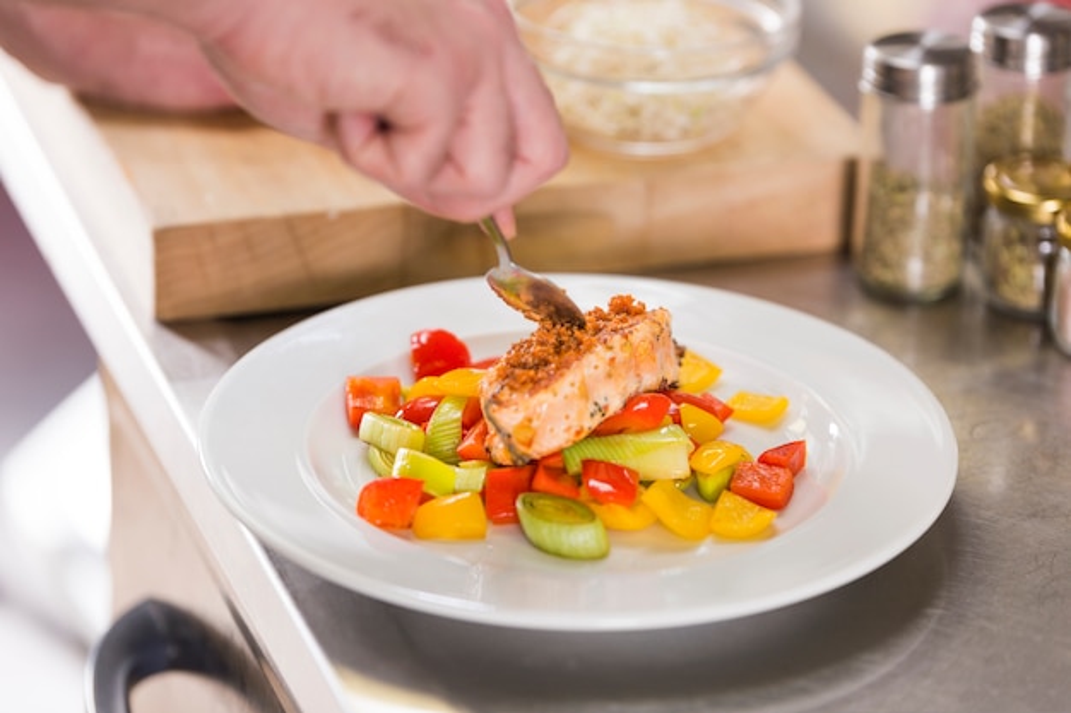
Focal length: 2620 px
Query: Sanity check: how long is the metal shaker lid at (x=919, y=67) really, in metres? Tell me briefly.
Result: Roughly 0.052 meters at its longest.
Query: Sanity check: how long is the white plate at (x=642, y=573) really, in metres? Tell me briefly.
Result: Roughly 0.291 meters at its longest.
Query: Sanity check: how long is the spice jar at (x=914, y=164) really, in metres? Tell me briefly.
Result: Roughly 0.122 meters at its longest.
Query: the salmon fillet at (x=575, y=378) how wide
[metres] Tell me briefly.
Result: Roughly 0.045 meters.
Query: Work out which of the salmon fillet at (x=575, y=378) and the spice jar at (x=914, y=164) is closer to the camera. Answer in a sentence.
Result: The salmon fillet is the nearer one.
